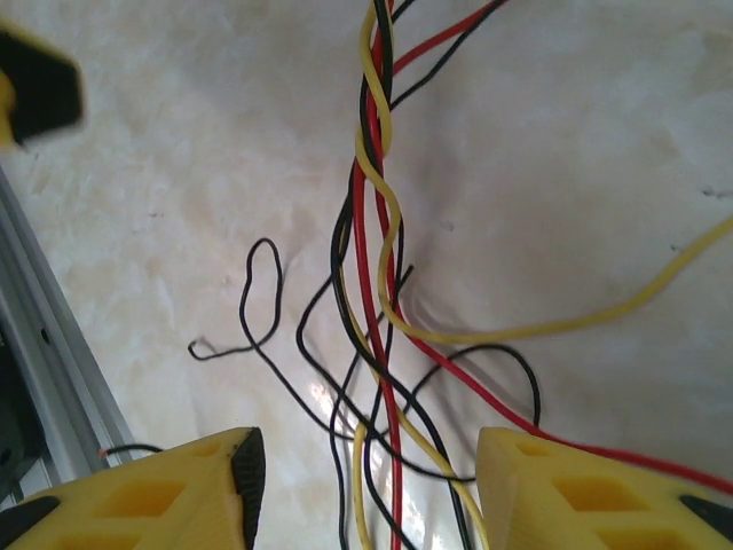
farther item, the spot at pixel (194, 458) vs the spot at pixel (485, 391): the spot at pixel (485, 391)
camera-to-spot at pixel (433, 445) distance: 16 centimetres
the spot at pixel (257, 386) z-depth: 19 centimetres
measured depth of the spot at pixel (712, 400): 13 centimetres
